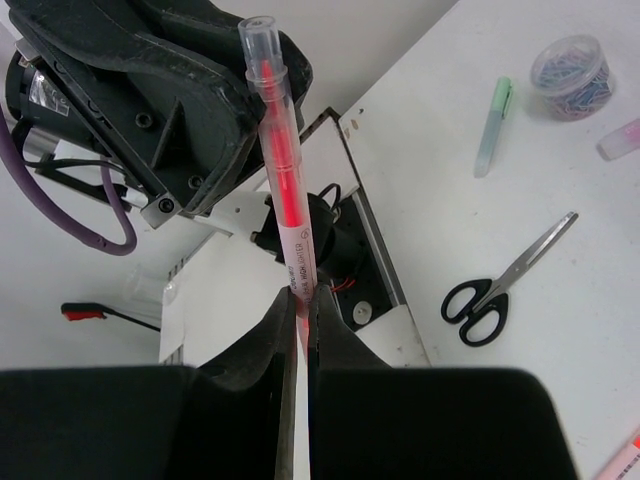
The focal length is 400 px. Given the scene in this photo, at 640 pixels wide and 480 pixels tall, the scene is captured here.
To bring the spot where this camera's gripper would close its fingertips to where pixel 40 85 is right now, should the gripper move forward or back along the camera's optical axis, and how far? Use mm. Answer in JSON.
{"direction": "forward", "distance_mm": 59}

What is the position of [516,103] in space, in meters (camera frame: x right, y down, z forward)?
(0.220, -0.158, 0.443)

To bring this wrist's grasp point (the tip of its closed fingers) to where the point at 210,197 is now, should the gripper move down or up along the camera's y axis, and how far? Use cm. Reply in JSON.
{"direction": "up", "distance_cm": 3.5}

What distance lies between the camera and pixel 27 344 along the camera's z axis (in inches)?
43.46

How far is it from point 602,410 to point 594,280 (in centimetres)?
10.2

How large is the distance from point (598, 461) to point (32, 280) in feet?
3.71

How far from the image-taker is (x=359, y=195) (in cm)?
58.5

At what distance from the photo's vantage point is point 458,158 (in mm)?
476

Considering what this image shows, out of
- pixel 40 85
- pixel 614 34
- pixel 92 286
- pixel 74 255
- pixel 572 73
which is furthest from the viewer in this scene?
pixel 92 286

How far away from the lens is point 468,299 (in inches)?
15.80

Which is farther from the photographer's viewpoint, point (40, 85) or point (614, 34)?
point (614, 34)

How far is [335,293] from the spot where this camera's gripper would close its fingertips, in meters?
0.39

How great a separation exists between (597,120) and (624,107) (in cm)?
2.2

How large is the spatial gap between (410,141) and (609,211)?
0.877 feet

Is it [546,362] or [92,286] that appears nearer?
[546,362]

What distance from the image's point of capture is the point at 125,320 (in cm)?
112.9

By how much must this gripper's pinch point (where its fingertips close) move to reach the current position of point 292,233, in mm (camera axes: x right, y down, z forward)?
(-4, -22, -28)

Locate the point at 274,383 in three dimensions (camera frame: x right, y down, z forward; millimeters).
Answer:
(-8, 23, 65)

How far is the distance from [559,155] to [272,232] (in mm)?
302

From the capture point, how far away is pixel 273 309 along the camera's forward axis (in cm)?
11.6

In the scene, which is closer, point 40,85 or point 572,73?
point 40,85

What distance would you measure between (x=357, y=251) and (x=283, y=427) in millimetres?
442

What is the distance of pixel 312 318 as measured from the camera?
11.0cm

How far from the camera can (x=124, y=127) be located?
14.5cm

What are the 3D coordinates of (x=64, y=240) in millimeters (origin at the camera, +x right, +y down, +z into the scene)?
(-582, -5, 884)

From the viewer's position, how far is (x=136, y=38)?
4.50 inches

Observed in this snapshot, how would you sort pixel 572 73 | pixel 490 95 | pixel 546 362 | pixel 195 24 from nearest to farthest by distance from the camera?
1. pixel 195 24
2. pixel 546 362
3. pixel 572 73
4. pixel 490 95
